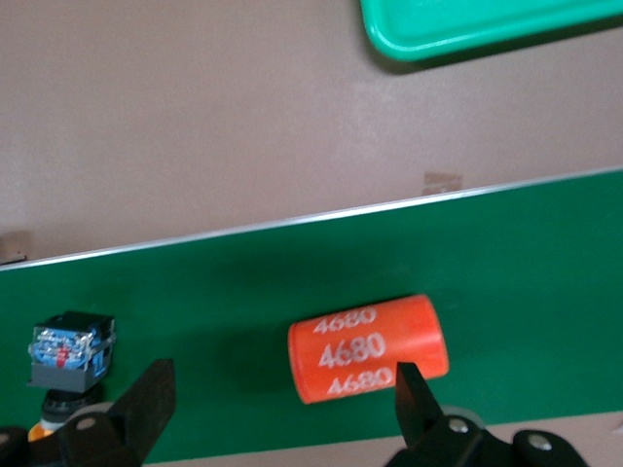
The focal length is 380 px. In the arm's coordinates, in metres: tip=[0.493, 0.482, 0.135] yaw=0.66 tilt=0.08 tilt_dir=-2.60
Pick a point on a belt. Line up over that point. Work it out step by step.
Belt: pixel (263, 321)
Going straight down, the gripper lands at: (301, 329)
Gap right in the picture ≈ -0.026 m
Gap up in the picture ≈ -0.003 m
Picture right, in the arm's axes = (cos(yaw), sin(yaw)) = (cos(0.66), sin(0.66)) = (0.790, 0.613)
Picture up, in the arm's axes = (-sin(yaw), cos(yaw)) = (-0.613, 0.790)
Move = gap right * picture right + gap up * picture up = -0.026 * (0.790, 0.613) + (-0.003) * (-0.613, 0.790) = (-0.019, -0.018) m
Target = tip + move = (0.493, 0.482) + (-0.019, -0.018) = (0.474, 0.464) m
Length of the move = sqrt((-0.019)^2 + (-0.018)^2) = 0.026 m
Lined up before the move (within 0.02 m)? 0.026 >= 0.02, so no
